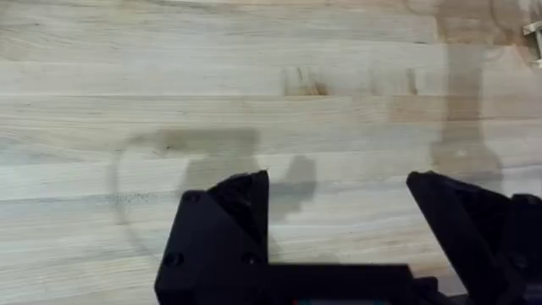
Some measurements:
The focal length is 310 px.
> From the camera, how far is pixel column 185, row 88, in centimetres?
45 centimetres.
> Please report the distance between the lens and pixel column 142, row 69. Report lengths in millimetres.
442 millimetres.
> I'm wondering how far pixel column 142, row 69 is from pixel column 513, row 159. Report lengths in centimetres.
67 centimetres.
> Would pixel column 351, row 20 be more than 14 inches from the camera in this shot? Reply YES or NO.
YES.
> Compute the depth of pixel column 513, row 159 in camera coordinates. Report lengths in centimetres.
58 centimetres.
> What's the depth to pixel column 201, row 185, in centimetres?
46 centimetres.
